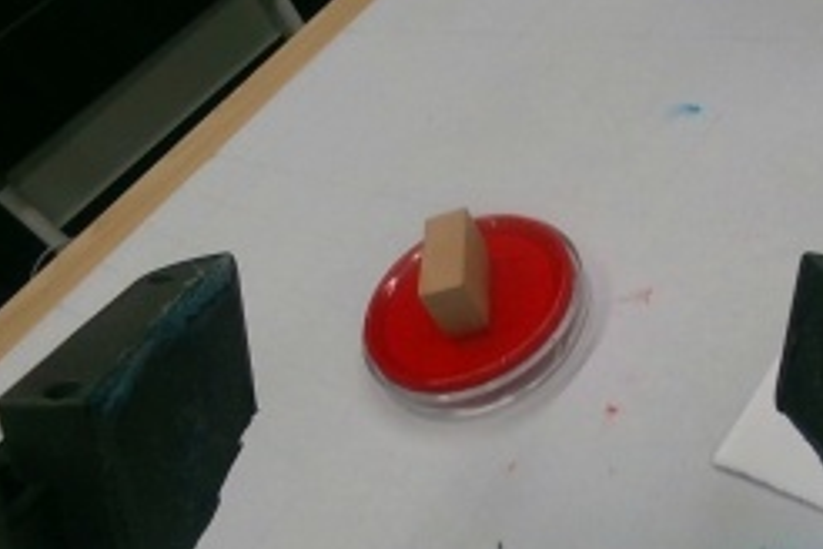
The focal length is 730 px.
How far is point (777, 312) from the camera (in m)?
0.212
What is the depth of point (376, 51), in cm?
42.6
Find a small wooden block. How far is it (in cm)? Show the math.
Position in the image: (456, 252)
Edges: (453, 212), (453, 333)
Apparent size = 333 - 212 = 121 px
Physical size ≈ 4.0 cm
Depth = focal length × physical size / apparent size = 730 × 4.0 / 121 = 24.1 cm
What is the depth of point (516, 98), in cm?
33.8
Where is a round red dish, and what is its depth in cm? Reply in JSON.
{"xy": [426, 363], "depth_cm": 23.6}
